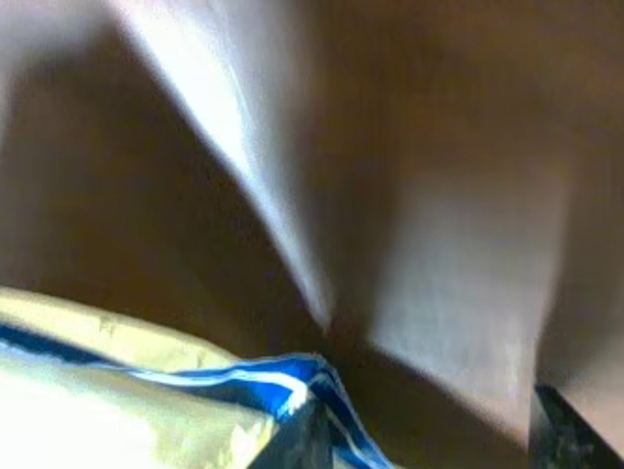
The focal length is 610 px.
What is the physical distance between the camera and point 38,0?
7.4cm

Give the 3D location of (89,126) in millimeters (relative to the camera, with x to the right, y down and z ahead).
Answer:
(-27, -14, 81)

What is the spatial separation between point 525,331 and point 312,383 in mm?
35

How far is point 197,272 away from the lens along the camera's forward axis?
9.1cm

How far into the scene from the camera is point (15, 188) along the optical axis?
0.087m

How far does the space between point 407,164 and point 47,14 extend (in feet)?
0.150

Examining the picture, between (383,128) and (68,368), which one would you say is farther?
(68,368)

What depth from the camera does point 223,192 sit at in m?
0.084

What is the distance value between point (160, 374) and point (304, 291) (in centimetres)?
2.8

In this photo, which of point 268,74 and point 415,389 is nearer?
point 268,74

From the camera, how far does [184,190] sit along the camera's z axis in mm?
85

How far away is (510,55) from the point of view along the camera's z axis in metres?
0.071

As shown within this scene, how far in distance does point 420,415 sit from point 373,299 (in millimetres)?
25

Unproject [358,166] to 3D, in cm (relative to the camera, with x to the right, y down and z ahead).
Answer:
(0.6, -0.9, 8.0)

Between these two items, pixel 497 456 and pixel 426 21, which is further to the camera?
pixel 497 456

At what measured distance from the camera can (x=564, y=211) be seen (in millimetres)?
80

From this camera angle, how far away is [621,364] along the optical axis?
0.093 meters

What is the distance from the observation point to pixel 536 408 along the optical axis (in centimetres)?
8.5

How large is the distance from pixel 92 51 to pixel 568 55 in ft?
0.187

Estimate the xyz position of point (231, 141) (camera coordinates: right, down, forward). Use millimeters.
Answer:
(-10, -12, 80)

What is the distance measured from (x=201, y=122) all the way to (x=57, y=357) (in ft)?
0.153
